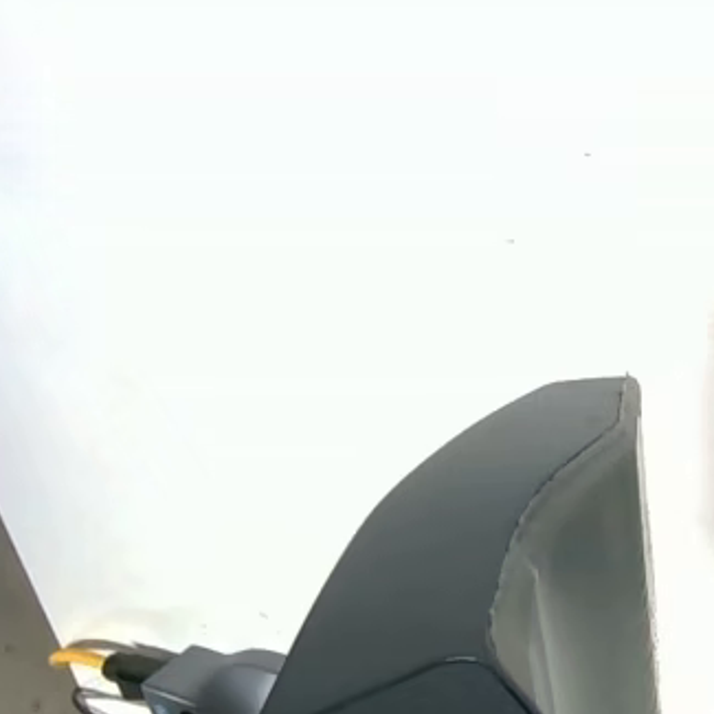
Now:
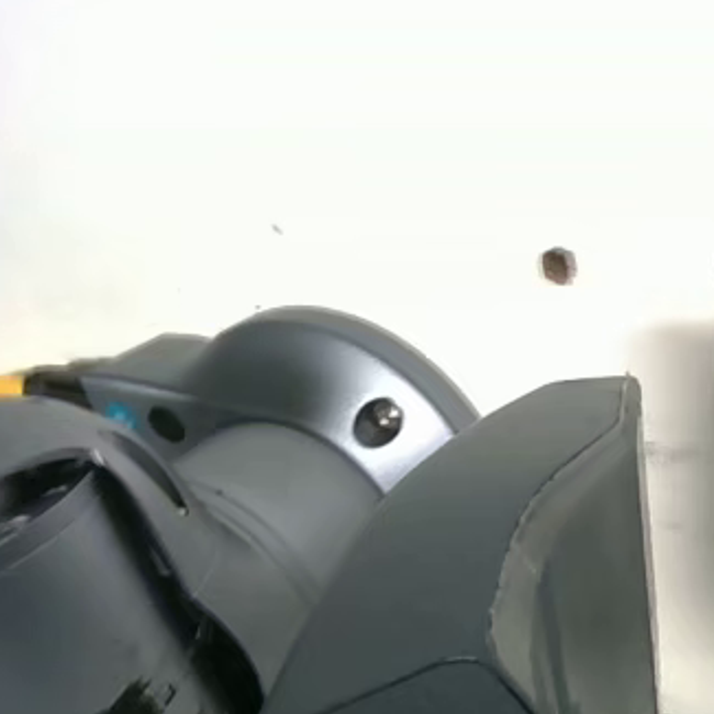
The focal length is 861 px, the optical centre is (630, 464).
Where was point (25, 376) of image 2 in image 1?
[106, 654]
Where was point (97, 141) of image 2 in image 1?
[162, 549]
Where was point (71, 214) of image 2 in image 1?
[143, 575]
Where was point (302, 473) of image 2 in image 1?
out of view
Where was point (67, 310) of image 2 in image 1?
[135, 618]
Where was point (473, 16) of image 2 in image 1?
hidden
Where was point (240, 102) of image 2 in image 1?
[246, 556]
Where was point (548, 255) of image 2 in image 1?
hidden
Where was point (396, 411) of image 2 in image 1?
out of view
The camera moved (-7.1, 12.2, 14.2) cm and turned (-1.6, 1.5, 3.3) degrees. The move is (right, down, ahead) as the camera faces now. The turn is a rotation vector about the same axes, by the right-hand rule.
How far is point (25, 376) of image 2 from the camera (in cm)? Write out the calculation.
In image 1: (106, 654)
Lens distortion: too large to triangulate
Depth by eye ~ 26.2 cm
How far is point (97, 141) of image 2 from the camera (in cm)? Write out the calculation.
In image 1: (162, 549)
Lens distortion: small
Without the rotation = (162, 549) rotated by (1.6, -1.5, -3.3) degrees = (139, 554)
Disparity in y = 554 - 141 = 413 px
Pixels from centre = 554 - 464 = 90 px
Depth = (focal length * move down - pixels from centre * move ahead) / disparity = (861 * 12.2 - 90 * 14.2) / 413 = (10504.2 - 1278) / 413 = 9226.2 / 413 = 22.3 cm
